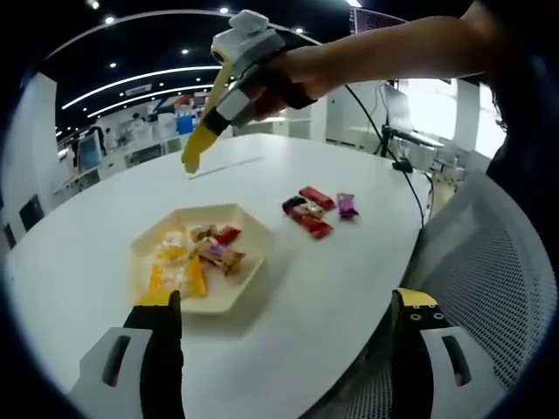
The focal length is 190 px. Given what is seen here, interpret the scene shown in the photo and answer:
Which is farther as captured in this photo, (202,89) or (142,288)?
(202,89)

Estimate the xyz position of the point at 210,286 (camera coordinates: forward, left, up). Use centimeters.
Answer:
(19.2, 8.9, -8.7)

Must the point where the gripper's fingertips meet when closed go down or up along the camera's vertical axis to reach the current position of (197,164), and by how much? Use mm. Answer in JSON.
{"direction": "up", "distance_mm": 107}

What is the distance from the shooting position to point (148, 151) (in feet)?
7.43

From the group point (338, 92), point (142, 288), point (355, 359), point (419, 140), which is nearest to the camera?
point (355, 359)

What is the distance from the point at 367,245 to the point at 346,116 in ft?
16.23

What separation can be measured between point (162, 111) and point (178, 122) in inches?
170.61

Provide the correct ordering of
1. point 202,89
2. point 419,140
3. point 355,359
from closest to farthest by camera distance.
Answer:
point 355,359
point 419,140
point 202,89

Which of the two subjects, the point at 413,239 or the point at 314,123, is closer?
the point at 413,239

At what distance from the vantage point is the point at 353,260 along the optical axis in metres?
0.24

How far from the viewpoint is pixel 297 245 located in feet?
0.87

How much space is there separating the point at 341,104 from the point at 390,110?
4.21 metres

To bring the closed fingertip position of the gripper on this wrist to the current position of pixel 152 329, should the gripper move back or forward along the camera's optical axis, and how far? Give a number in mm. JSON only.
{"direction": "back", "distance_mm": 70}

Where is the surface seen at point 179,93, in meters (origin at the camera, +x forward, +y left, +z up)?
(4.528, 3.625, 4.059)

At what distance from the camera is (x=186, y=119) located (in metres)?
2.00

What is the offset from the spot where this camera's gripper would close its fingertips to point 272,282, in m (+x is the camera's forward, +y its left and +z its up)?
(0.086, 0.014, -0.033)

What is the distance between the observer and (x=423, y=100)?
8.886 ft

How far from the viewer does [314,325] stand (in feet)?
0.53

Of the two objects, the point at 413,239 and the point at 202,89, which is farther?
the point at 202,89

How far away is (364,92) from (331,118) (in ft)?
4.02

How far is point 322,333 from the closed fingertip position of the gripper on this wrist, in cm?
8.3

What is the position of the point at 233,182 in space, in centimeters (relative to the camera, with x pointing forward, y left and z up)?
(47.8, 14.0, 8.3)

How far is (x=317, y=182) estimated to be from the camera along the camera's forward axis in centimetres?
47.4

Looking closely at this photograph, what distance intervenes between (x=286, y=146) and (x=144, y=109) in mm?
6506

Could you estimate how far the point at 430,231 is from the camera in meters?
0.27

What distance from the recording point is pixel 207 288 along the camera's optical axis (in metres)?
0.19

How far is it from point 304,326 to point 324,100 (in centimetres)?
486.9
